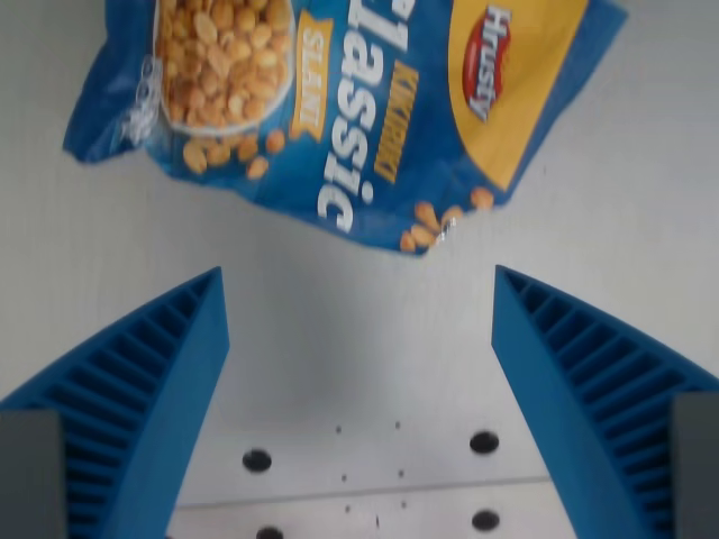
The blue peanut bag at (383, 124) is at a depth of 0.321 m.
